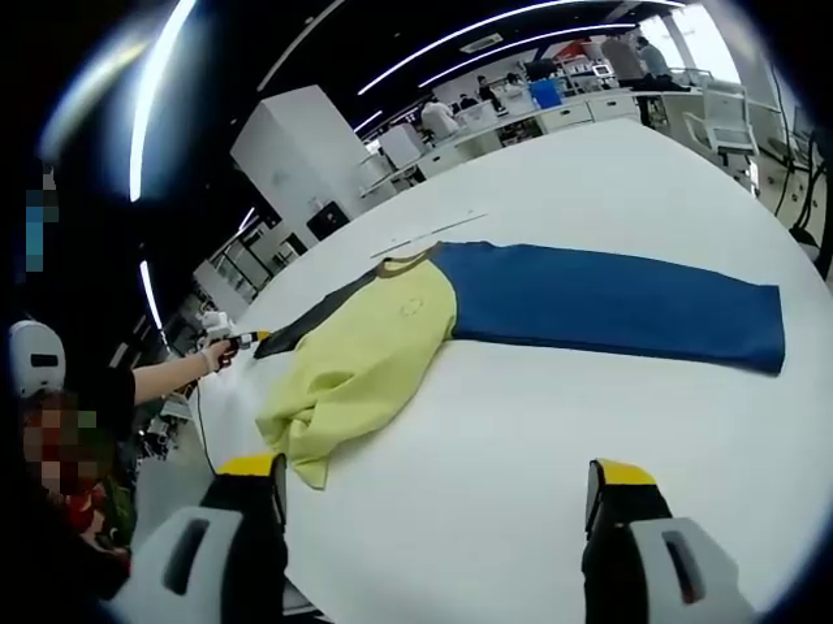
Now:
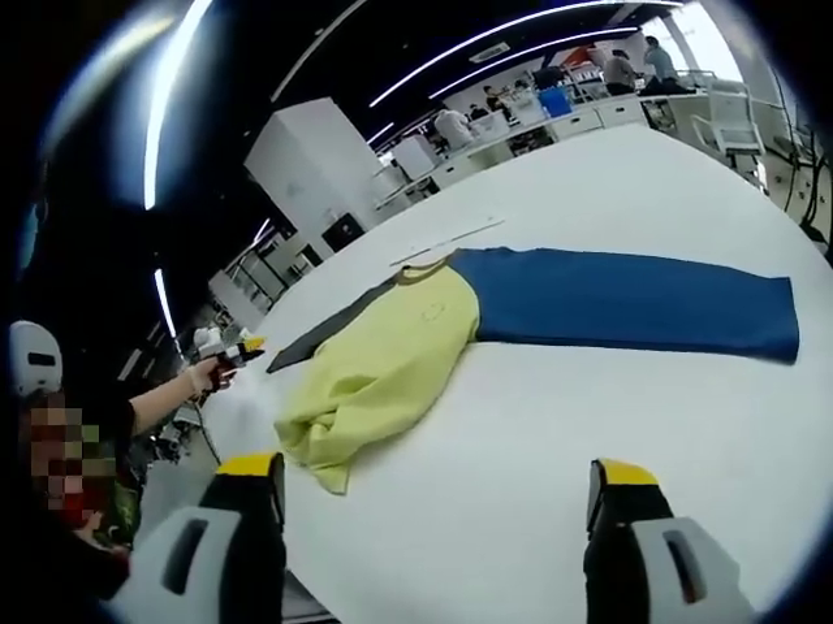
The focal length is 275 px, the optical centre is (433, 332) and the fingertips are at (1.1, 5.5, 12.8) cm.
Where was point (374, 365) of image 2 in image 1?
[353, 361]
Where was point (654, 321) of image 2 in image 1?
[636, 325]
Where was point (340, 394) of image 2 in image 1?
[319, 390]
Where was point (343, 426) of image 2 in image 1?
[321, 423]
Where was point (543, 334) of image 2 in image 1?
[521, 334]
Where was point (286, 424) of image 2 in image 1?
[268, 420]
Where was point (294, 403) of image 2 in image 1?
[275, 399]
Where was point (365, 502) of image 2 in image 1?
[345, 497]
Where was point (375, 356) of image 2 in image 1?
[354, 351]
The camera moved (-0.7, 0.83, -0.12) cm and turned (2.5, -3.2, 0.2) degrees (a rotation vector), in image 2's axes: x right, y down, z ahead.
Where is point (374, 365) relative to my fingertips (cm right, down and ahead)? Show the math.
Match in image 1: (353, 361)
Lens distortion: small
Without the rotation = (353, 361) rotated by (-2.5, 3.2, -0.2) degrees = (369, 373)
Parallax in y = 373 - 365 = 8 px, too small to triangulate
Estimated depth ≈ 31.6 cm
Right of the camera ≈ -7.0 cm
Down from the camera ≈ 3.9 cm
Offset = (right, down, depth) - fingertips = (-7.0, 3.9, 31.6) - (1.1, 5.5, 12.8) = (-8.1, -1.6, 18.8) cm
Between the fingers? no
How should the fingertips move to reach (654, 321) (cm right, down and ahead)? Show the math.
Match in image 1: (636, 325)
Lens distortion: significant, but it mostly cancels in the depth
Without the rotation = (636, 325) rotated by (-2.5, 3.2, -0.2) degrees = (661, 336)
Parallax in y = 336 - 321 = 15 px
Pixels from centre = 336 - 332 = 4 px
Depth = (focal length × move down - pixels from centre × move ahead) / parallax = (275 × 0.83 - 4 × (-0.12)) / 15 = (228.25 - (-0.48)) / 15 = 228.73 / 15 = 15.2 cm
Right of the camera ≈ 15.9 cm
Down from the camera ≈ -0.8 cm
Offset = (right, down, depth) - fingertips = (15.9, -0.8, 15.2) - (1.1, 5.5, 12.8) = (14.8, -6.3, 2.4) cm
Between the fingers? no
